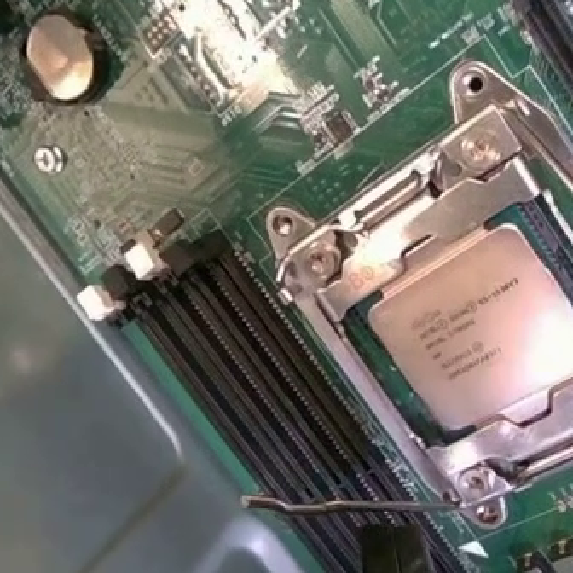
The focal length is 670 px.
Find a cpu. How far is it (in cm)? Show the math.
Pixel: (485, 333)
Edges: (408, 379), (558, 283)
Span in the image = sqrt((558 - 408)**2 + (379 - 283)**2) = 178 px
True span ~ 4.3 cm
Depth = focal length * true span / span in the image = 670 * 4.3 / 178 = 16.2 cm
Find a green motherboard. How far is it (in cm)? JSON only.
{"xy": [224, 57], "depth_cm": 16.0}
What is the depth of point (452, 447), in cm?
17.0
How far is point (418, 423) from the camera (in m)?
0.174
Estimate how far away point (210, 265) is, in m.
0.175
